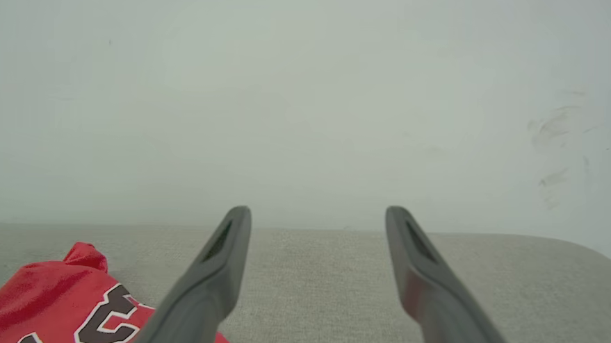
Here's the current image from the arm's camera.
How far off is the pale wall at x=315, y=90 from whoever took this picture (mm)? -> Depth: 571 mm.
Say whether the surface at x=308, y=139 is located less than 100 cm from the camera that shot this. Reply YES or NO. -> YES
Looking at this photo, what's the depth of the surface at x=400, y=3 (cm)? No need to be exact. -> 52 cm or so.
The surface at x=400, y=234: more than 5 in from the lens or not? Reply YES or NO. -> NO
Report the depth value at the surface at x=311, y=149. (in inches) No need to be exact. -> That's 24 in.
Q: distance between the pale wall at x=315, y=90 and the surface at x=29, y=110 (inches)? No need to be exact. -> Straight line: 21 in.
